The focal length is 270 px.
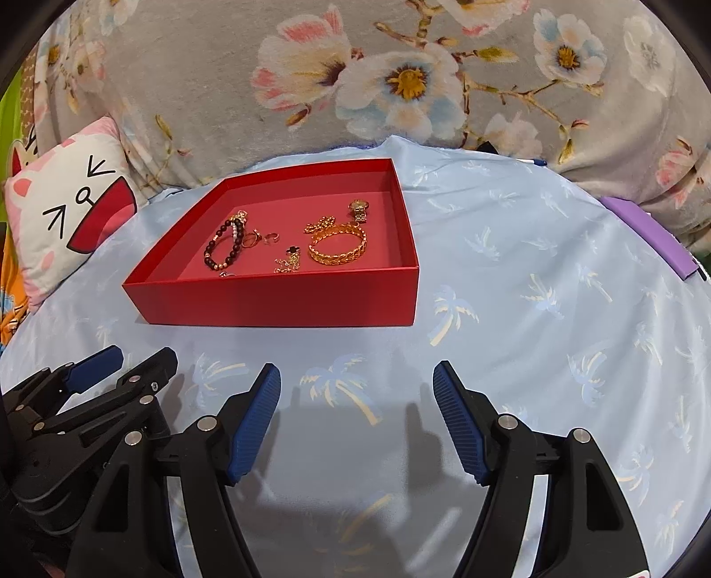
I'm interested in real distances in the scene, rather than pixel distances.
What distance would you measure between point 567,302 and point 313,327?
212 mm

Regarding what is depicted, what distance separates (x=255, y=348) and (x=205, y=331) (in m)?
0.053

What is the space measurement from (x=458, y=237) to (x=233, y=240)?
24.4 centimetres

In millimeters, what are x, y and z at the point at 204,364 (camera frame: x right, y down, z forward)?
(-109, 47, 171)

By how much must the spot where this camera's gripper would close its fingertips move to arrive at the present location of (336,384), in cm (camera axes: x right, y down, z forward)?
(-1.4, 1.4, 2.8)

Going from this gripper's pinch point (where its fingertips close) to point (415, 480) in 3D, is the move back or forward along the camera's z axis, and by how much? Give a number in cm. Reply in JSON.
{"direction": "back", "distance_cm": 1.9}

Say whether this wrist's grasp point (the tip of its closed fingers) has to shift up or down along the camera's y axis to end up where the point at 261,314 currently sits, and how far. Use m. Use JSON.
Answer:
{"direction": "up", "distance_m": 0.026}

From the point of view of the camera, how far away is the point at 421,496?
0.104 m

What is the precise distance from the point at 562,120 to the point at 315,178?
1.545ft

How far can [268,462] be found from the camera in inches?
4.78

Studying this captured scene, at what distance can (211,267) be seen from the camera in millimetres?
254

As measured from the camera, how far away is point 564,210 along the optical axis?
30.2cm

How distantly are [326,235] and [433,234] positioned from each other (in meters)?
0.110

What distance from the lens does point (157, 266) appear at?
219 mm

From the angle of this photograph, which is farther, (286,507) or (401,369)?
(401,369)

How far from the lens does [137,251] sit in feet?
1.030

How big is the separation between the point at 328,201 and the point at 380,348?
9.36 inches

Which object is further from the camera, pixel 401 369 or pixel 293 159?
pixel 293 159

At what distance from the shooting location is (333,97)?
14.69 inches

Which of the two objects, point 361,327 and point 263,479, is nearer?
point 263,479

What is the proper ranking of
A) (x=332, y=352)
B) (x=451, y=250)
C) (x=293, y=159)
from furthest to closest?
(x=293, y=159)
(x=451, y=250)
(x=332, y=352)

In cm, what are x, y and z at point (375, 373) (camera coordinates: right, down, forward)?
(1.1, 4.5, 16.1)

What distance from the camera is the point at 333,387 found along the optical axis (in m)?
0.155

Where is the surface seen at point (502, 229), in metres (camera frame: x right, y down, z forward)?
(0.162, -0.077, 0.269)

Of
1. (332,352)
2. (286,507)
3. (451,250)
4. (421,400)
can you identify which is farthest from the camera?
(451,250)

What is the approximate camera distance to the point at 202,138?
412 millimetres

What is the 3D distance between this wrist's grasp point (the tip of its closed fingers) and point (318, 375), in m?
0.042
